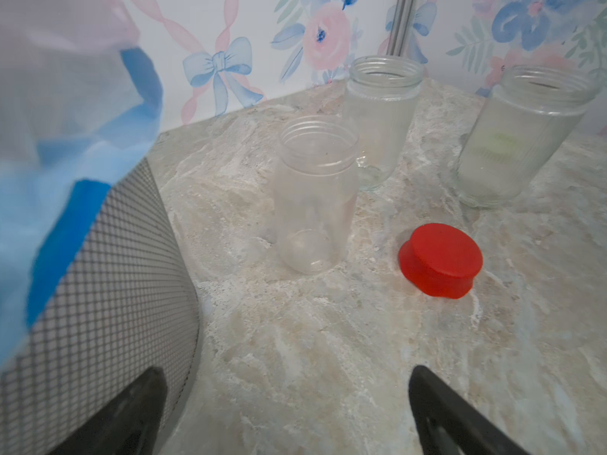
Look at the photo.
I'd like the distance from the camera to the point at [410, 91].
26.5 centimetres
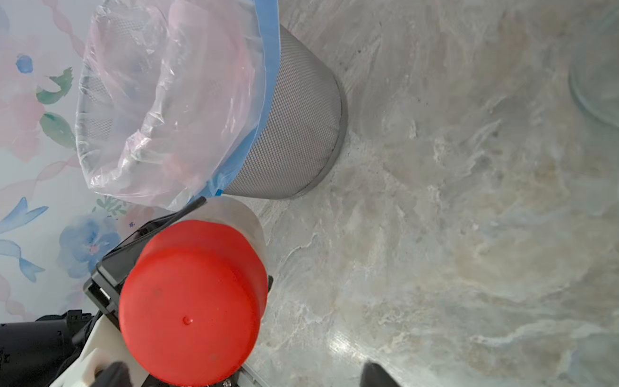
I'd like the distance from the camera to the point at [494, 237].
35.2 centimetres
